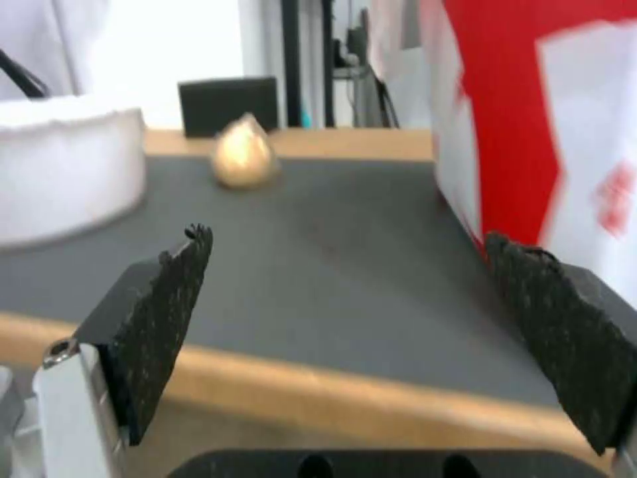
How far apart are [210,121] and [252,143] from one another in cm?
37.0

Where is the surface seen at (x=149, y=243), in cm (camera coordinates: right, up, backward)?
(-18.2, -0.4, -33.9)

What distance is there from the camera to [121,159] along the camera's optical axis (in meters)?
0.360

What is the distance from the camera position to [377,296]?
0.850 feet

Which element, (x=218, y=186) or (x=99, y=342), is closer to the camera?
(x=99, y=342)

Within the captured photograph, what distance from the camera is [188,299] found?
0.337 feet

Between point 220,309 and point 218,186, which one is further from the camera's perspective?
point 218,186

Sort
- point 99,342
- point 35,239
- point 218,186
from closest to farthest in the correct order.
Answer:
point 99,342, point 35,239, point 218,186

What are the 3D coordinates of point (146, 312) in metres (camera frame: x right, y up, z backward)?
(-0.044, -0.014, -0.081)

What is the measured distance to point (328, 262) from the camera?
0.984ft

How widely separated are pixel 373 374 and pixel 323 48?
1391mm

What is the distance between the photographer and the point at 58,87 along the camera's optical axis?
0.900 metres

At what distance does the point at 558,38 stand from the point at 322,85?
1397mm

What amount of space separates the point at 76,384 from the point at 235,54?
33.89 inches

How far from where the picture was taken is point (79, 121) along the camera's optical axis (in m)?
0.309

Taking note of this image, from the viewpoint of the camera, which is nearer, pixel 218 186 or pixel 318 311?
pixel 318 311

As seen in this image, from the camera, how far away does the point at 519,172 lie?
17.7 centimetres

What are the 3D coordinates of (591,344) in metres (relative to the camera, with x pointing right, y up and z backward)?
(0.065, -0.019, -0.077)

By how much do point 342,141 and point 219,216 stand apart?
36.6cm

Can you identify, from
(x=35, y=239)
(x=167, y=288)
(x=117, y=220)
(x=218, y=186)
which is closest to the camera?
(x=167, y=288)

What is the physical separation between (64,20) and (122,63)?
0.180 metres

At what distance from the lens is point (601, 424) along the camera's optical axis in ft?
0.244

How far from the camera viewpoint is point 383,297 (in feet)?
0.844
